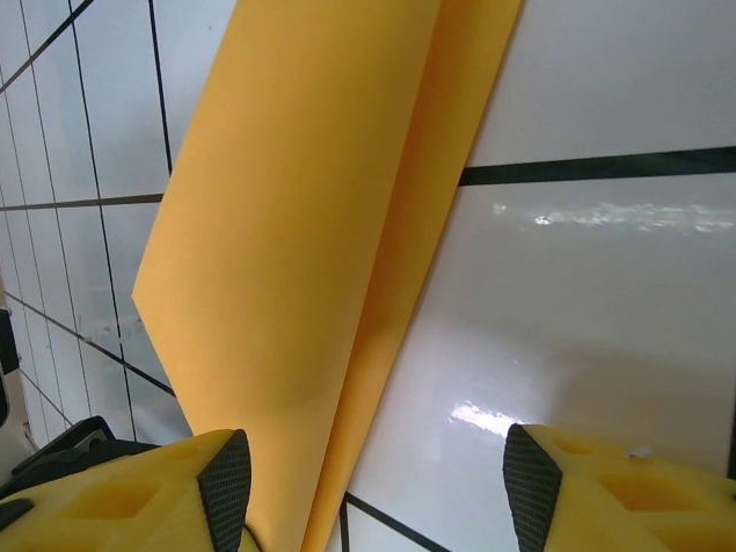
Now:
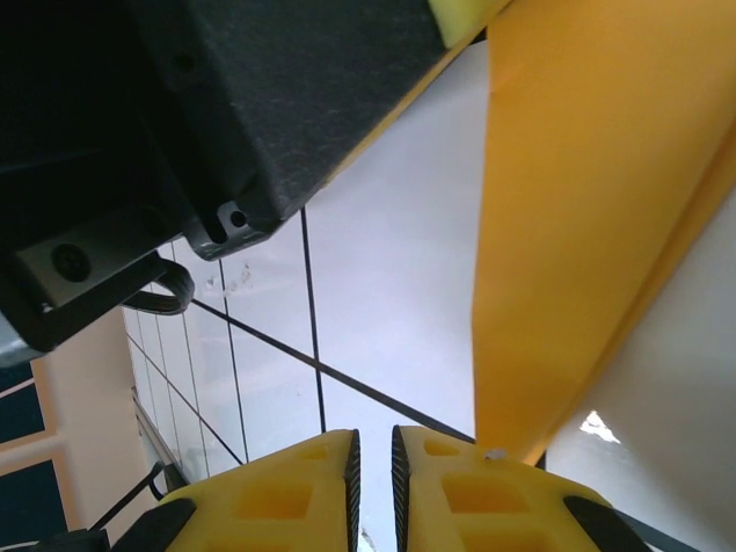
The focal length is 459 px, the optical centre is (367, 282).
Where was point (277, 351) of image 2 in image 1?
[167, 395]
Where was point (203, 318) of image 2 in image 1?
[100, 360]
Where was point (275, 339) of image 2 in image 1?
[164, 384]
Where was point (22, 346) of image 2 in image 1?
out of view
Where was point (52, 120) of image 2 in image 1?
out of view
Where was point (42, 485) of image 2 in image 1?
out of view
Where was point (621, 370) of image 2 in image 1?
[377, 421]
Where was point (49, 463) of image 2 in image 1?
out of view
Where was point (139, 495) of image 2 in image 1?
hidden
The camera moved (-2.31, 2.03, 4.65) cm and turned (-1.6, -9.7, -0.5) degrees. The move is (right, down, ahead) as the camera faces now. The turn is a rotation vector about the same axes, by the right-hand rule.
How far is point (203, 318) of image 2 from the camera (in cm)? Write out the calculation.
Match in image 1: (100, 360)
Lens distortion: small
With the camera's turn undone = (100, 360) rotated by (1.6, 9.7, 0.5) degrees = (196, 340)
Shift in y = 340 - 318 = 22 px
Pixels from centre = 340 - 282 = 58 px
Depth = (focal length × move down - pixels from centre × move ahead) / shift = (459 × 2.03 - 58 × 4.65) / 22 = (931.77 - 269.7) / 22 = 662.07 / 22 = 30.1 cm
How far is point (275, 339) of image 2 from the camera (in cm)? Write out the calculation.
Match in image 1: (164, 384)
Lens distortion: small
With the camera's turn undone = (164, 384) rotated by (1.6, 9.7, 0.5) degrees = (251, 364)
Shift in y = 364 - 339 = 25 px
Pixels from centre = 364 - 282 = 82 px
Depth = (focal length × move down - pixels from centre × move ahead) / shift = (459 × 2.03 - 82 × 4.65) / 25 = (931.77 - 381.3) / 25 = 550.47 / 25 = 22.0 cm
